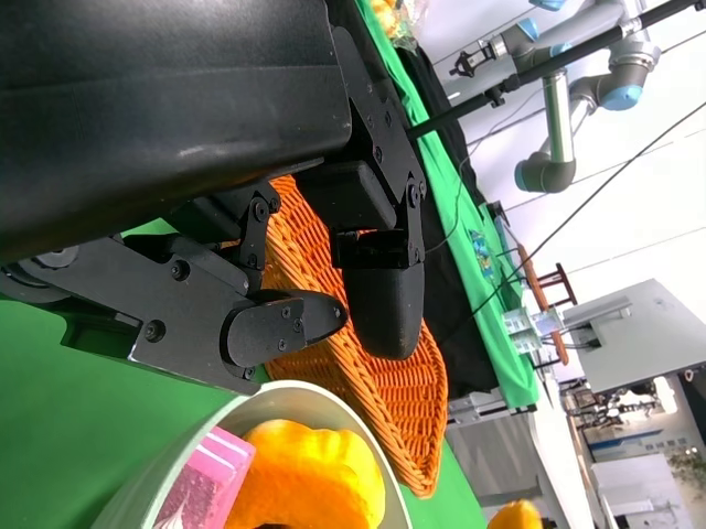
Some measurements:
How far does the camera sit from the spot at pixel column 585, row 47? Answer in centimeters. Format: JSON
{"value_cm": 77.0}

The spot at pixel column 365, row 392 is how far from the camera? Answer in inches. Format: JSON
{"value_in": 11.9}

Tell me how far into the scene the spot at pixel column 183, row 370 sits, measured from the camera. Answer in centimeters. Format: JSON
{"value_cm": 10.1}

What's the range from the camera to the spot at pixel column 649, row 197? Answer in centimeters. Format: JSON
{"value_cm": 181.3}

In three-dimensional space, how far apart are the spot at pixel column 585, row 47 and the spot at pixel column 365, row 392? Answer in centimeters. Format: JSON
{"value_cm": 78.0}

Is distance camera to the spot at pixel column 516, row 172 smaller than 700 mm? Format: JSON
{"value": false}

